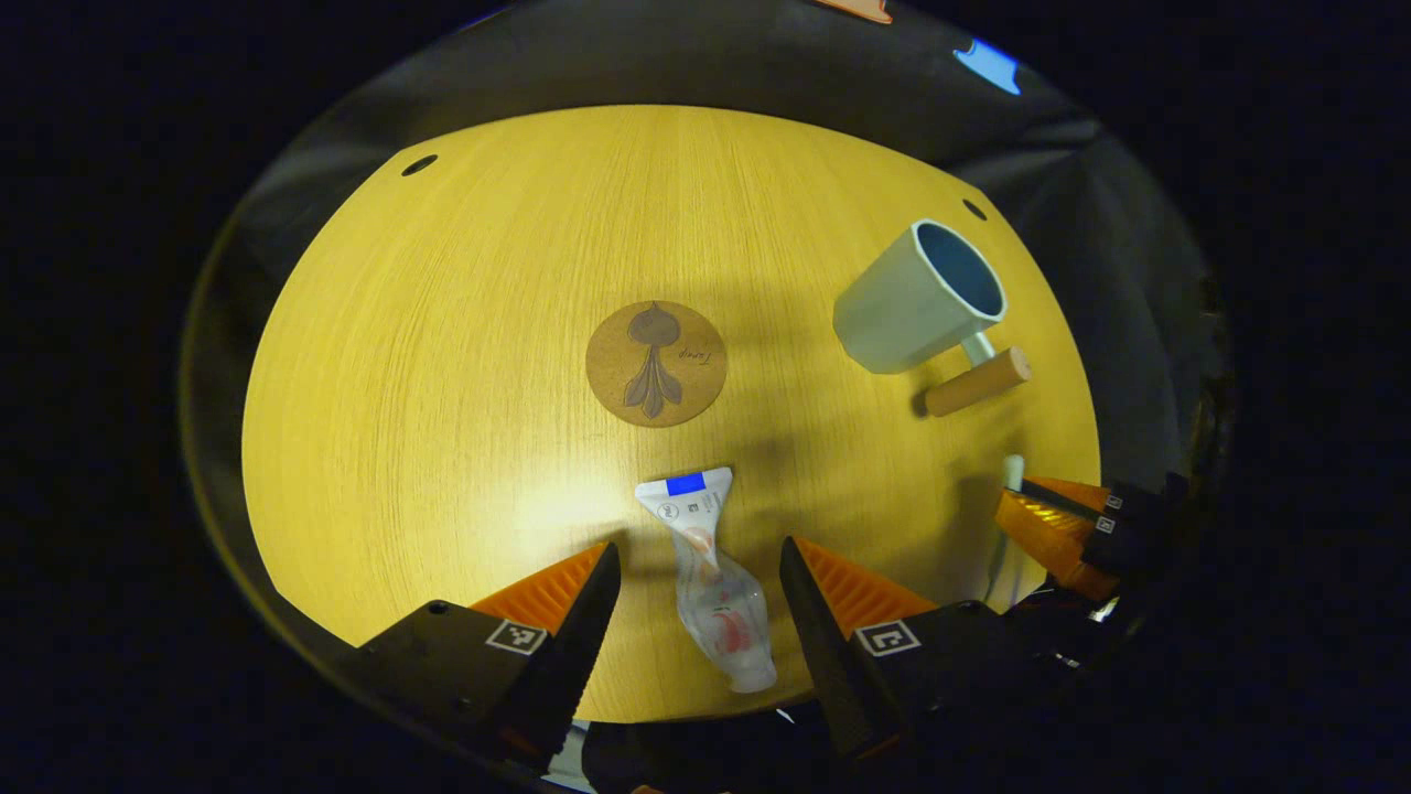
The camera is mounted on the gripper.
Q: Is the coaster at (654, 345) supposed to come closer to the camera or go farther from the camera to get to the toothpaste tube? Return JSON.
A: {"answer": "closer"}
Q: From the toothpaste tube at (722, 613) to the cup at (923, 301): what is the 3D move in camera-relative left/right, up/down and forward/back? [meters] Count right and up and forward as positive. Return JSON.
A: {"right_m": 0.101, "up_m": 0.174, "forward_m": 0.003}
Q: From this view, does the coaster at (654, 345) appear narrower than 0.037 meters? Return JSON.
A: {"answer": false}
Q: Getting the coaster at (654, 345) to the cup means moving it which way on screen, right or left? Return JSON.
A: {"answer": "right"}
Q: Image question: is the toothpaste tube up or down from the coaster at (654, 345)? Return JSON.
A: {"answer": "down"}
